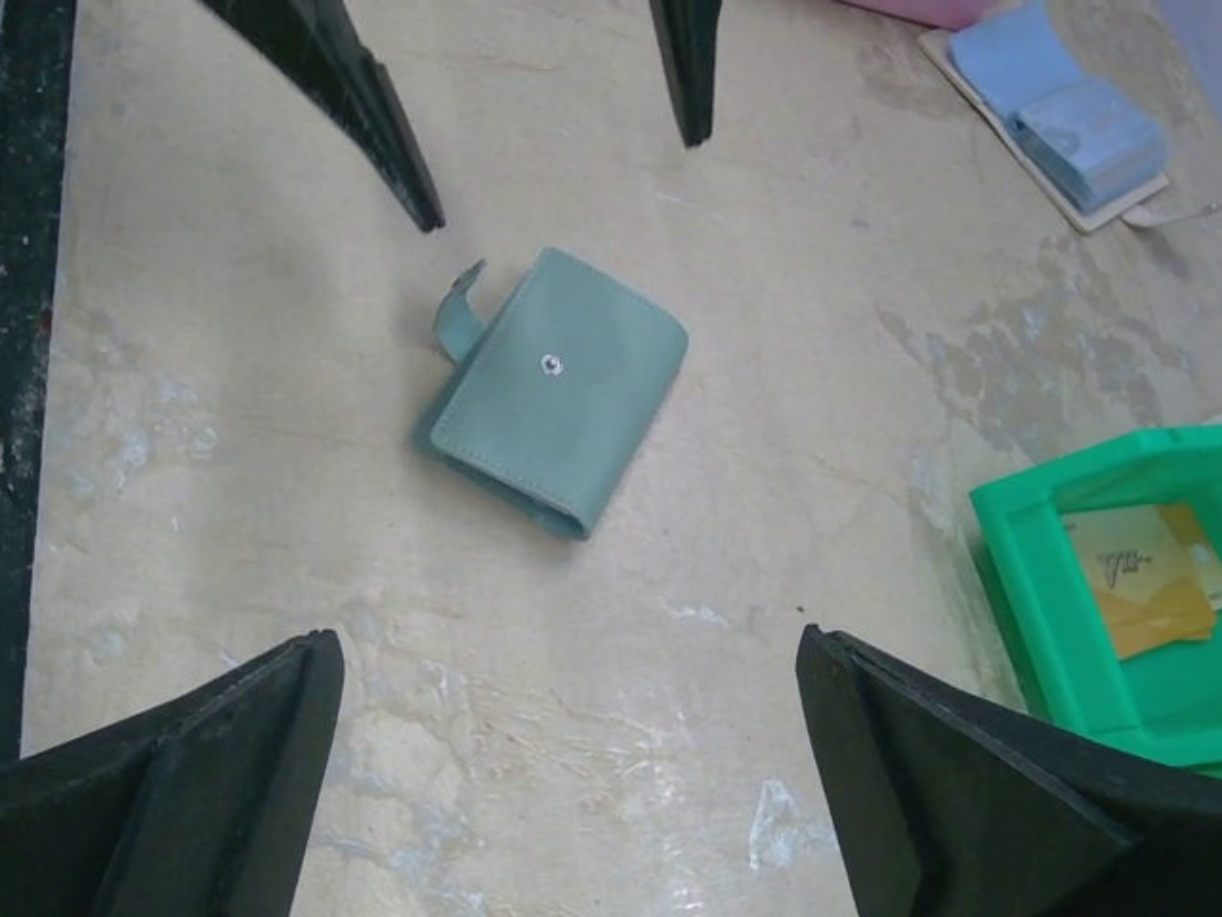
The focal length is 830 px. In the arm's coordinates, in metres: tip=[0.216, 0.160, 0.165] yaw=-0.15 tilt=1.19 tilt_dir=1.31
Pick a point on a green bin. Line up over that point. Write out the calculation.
Green bin: at (1188, 702)
Spot straight below the gripper: (446, 762)
Offset right in the image ~ 0.333 m
Offset up in the image ~ 0.030 m
Image right, in the arm's axes = (cos(yaw), sin(yaw)) = (cos(-0.15), sin(-0.15)) = (0.989, -0.149)
Image up, in the arm's axes = (-sin(yaw), cos(yaw)) = (0.149, 0.989)
Move = offset right * image right + offset up * image up = 0.333 * (0.989, -0.149) + 0.030 * (0.149, 0.989) = (0.334, -0.020) m
Goal = tip + move = (0.216, 0.160) + (0.334, -0.020) = (0.550, 0.140) m
Length of the move = sqrt(0.334**2 + (-0.020)**2) = 0.335 m
Lined up already (within 0.02 m)? 0.335 >= 0.02, so no
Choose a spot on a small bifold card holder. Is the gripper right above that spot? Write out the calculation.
Small bifold card holder: at (541, 411)
Spot straight below the gripper: (446, 762)
Offset right in the image ~ 0.024 m
Offset up in the image ~ 0.123 m
Image right, in the arm's axes = (cos(yaw), sin(yaw)) = (cos(-0.15), sin(-0.15)) = (0.989, -0.149)
Image up, in the arm's axes = (-sin(yaw), cos(yaw)) = (0.149, 0.989)
Move = offset right * image right + offset up * image up = 0.024 * (0.989, -0.149) + 0.123 * (0.149, 0.989) = (0.042, 0.118) m
Goal = tip + move = (0.216, 0.160) + (0.042, 0.118) = (0.258, 0.278) m
Length of the move = sqrt(0.042**2 + 0.118**2) = 0.125 m
Lined up (within 0.02 m)? 0.125 >= 0.02, so no
